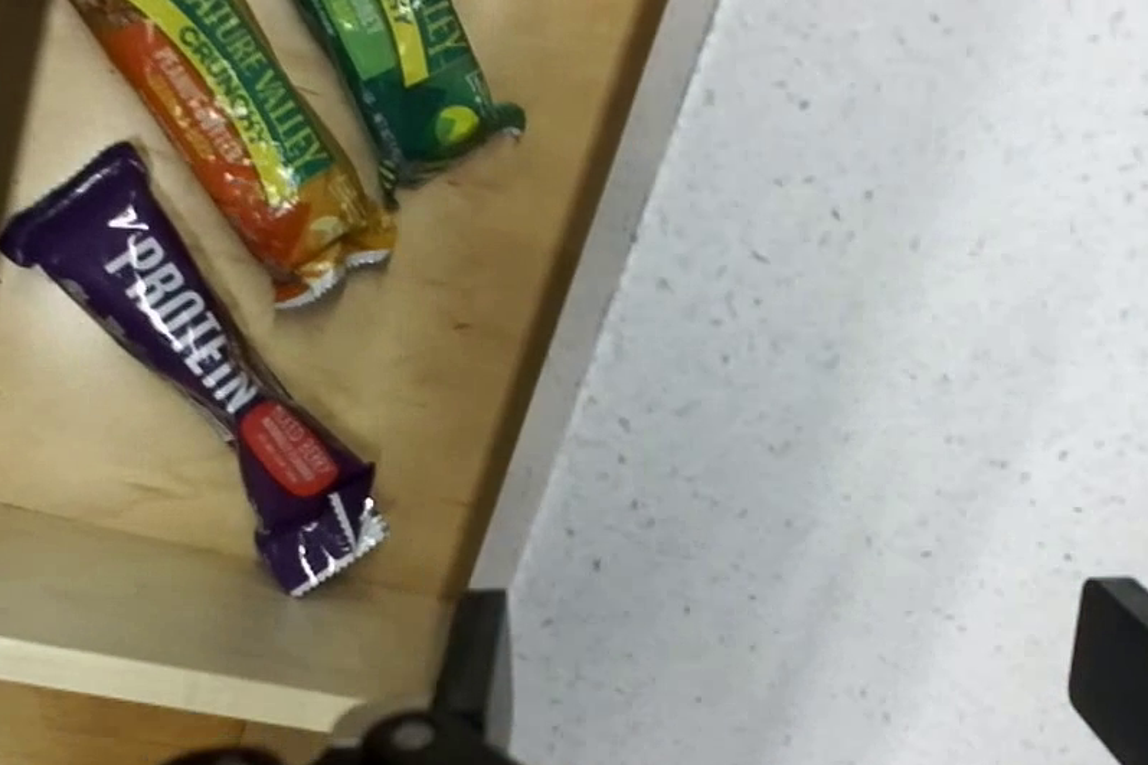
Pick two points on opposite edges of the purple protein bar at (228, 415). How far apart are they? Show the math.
Actual span ≈ 14.6 cm
Opposite edges: (59, 186), (343, 569)
Span in pixels = √((343 - 59)² + (569 - 186)²) = 477 px
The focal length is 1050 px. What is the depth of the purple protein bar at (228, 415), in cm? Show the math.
Depth = focal length × actual span / span in pixels = 1050 × 14.6 / 477 = 32.1 cm
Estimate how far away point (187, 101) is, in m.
0.307
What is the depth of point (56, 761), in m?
1.130
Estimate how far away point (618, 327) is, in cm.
22.6
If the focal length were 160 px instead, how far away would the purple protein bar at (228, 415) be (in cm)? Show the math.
Depth = focal length × actual span / span in pixels = 160 × 14.6 / 477 = 4.9 cm
